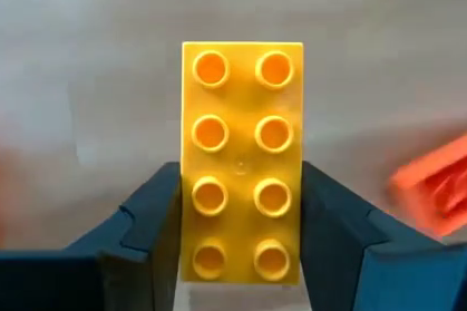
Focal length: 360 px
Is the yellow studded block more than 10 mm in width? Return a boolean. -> true
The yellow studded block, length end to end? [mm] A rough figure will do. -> 59 mm
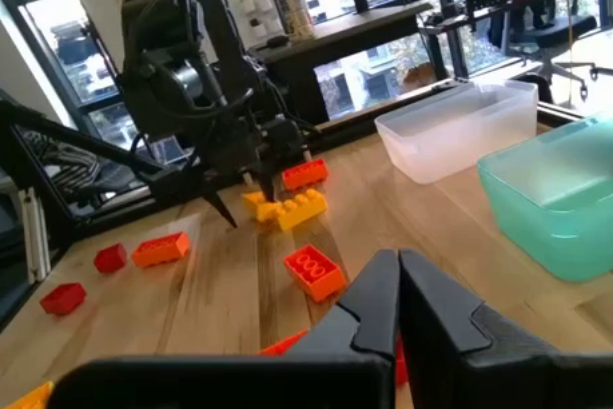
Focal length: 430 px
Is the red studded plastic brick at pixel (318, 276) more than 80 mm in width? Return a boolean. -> false
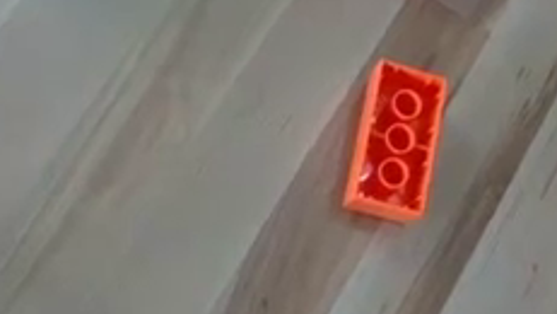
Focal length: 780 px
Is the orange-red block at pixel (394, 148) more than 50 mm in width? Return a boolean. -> false
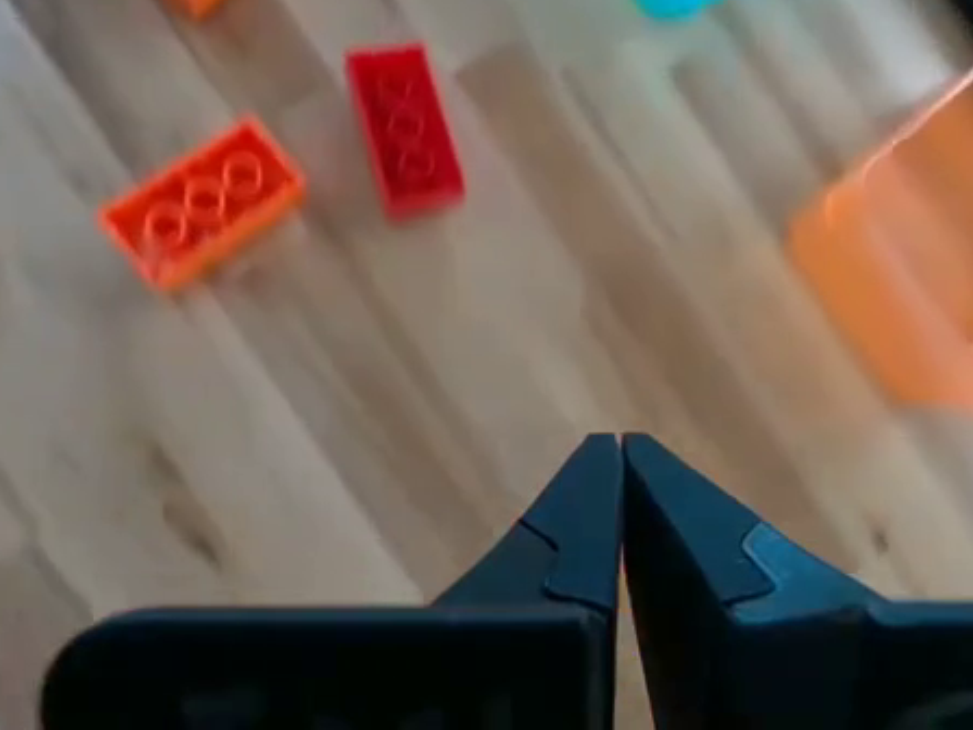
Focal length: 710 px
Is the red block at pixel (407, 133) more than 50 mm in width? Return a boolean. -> false
